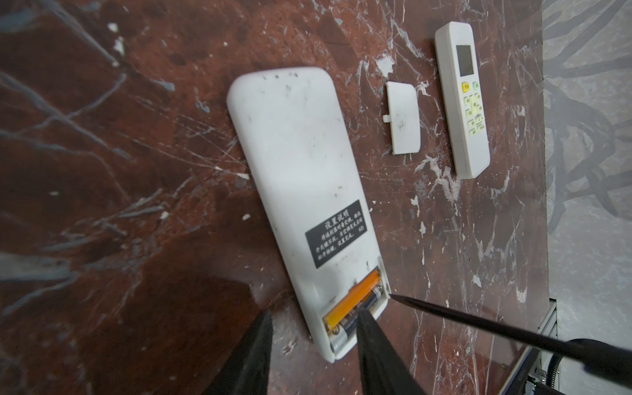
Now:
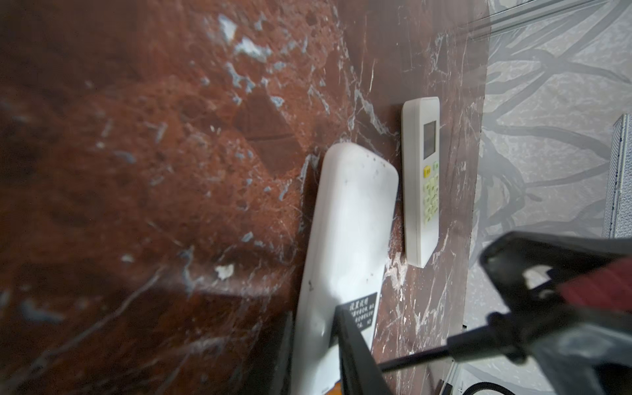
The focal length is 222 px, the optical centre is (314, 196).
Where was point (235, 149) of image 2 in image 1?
[318, 47]
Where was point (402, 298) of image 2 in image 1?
[458, 214]
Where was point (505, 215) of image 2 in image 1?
[589, 166]
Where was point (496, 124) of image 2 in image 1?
[564, 69]
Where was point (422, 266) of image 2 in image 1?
[473, 177]
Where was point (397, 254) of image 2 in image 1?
[446, 168]
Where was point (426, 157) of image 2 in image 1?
[463, 75]
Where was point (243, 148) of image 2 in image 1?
[322, 47]
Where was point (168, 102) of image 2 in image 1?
[287, 15]
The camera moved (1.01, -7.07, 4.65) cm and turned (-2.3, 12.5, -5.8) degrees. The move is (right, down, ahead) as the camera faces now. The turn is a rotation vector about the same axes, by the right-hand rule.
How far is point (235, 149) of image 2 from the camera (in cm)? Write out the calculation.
In image 1: (318, 47)
Lens distortion: small, but non-square pixels can throw off triangulation
Depth ≈ 7.5 cm
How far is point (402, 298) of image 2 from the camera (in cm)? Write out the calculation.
In image 1: (458, 214)
Lens distortion: small, but non-square pixels can throw off triangulation
Depth ≈ 20.7 cm
